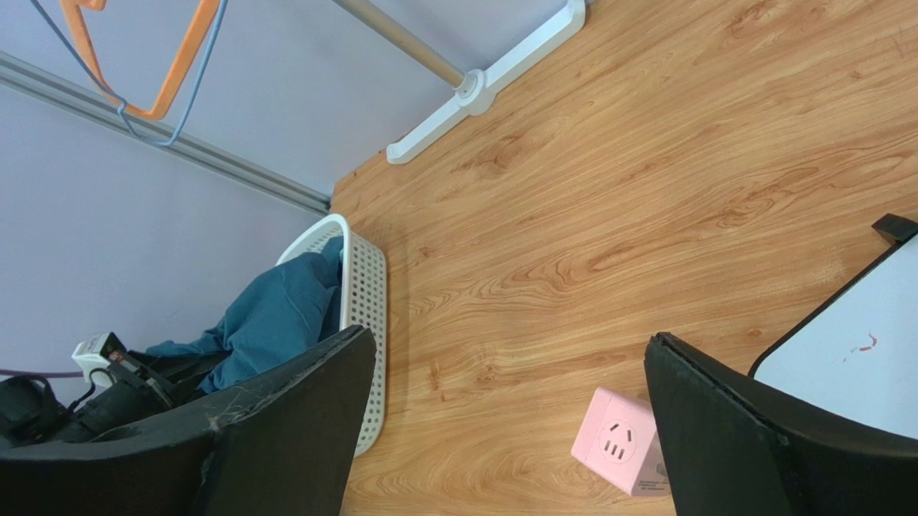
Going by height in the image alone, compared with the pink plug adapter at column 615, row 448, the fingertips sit higher.
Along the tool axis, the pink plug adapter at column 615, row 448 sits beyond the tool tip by 6.3 cm.
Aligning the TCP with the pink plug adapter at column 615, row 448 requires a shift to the right.
